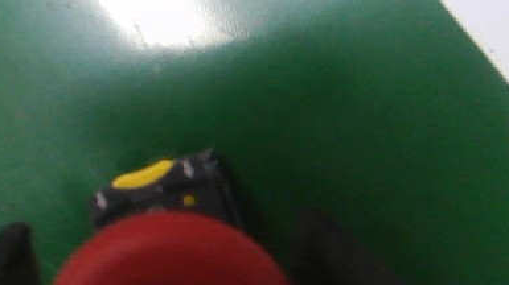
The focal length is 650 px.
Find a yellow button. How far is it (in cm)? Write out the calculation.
Location: (150, 174)
Edges: (116, 187), (173, 166)
Size in the image = √((173 − 116)² + (187 − 166)²) = 61 px
Actual size ≈ 1.4 cm
Distance = focal length × actual size ÷ size in the image = 650 × 1.4 ÷ 61 = 14.9 cm
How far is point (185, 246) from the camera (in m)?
0.092
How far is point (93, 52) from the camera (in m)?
0.161
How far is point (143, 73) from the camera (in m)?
0.160
